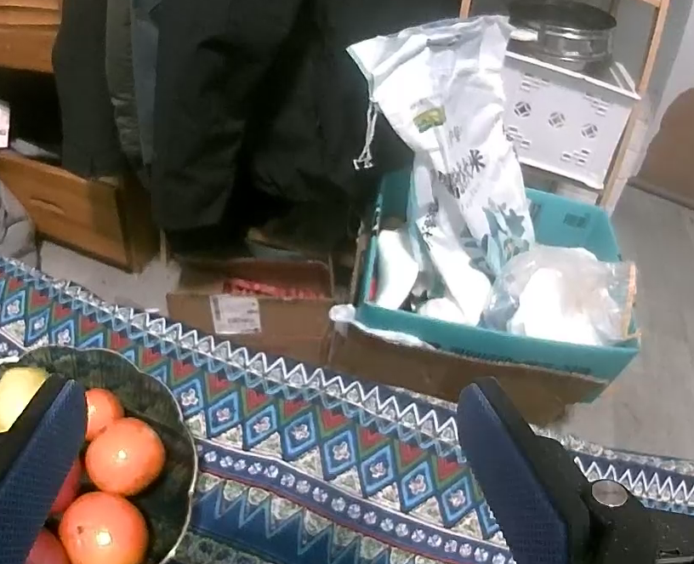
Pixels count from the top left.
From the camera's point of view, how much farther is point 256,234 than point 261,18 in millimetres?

456 mm

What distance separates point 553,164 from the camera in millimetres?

742 mm

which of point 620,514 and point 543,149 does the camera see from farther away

point 543,149

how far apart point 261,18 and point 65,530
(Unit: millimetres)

507 mm

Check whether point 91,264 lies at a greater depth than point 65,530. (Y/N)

Y

